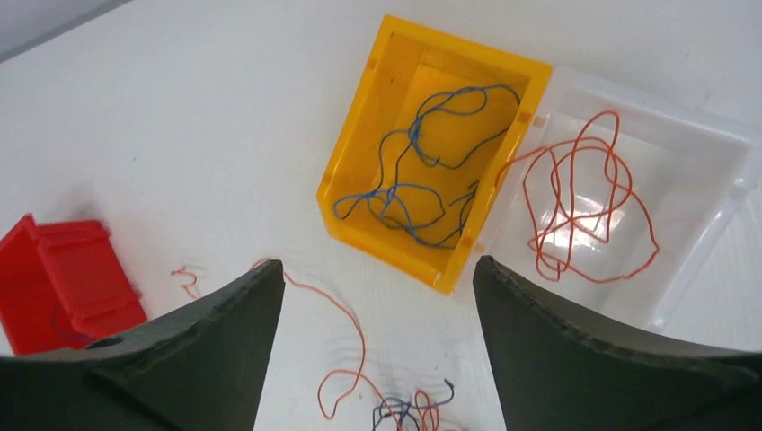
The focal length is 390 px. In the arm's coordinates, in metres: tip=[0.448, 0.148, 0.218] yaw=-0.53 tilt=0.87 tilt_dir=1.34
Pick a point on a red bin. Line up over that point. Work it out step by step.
Red bin: pixel (70, 300)
Where the gripper would land: (457, 227)
Error right in the image ≈ -0.392 m
Error up in the image ≈ -0.080 m
Image right, in the arm's axes = (cos(yaw), sin(yaw)) = (cos(-0.53), sin(-0.53)) = (0.863, -0.506)
Image up, in the arm's axes = (-sin(yaw), cos(yaw)) = (0.506, 0.863)
Move = error right × image right + error up × image up = -0.392 × (0.863, -0.506) + (-0.080) × (0.506, 0.863) = (-0.379, 0.129) m
New position = tip + move = (0.448, 0.148) + (-0.379, 0.129) = (0.069, 0.277) m
Distance to move = √((-0.379)² + 0.129²) = 0.400 m
Lined up to begin with (within 0.02 m)? 0.400 ≥ 0.02, so no
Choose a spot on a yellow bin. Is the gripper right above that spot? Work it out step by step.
Yellow bin: pixel (421, 66)
Where the gripper would land: (457, 227)
Error right in the image ≈ -0.029 m
Error up in the image ≈ 0.137 m
Image right, in the arm's axes = (cos(yaw), sin(yaw)) = (cos(-0.53), sin(-0.53)) = (0.863, -0.506)
Image up, in the arm's axes = (-sin(yaw), cos(yaw)) = (0.506, 0.863)
Move = error right × image right + error up × image up = -0.029 × (0.863, -0.506) + 0.137 × (0.506, 0.863) = (0.044, 0.133) m
New position = tip + move = (0.448, 0.148) + (0.044, 0.133) = (0.492, 0.281) m
Distance to move = √(0.044² + 0.133²) = 0.140 m
Lined up (within 0.02 m)? 0.140 ≥ 0.02, so no
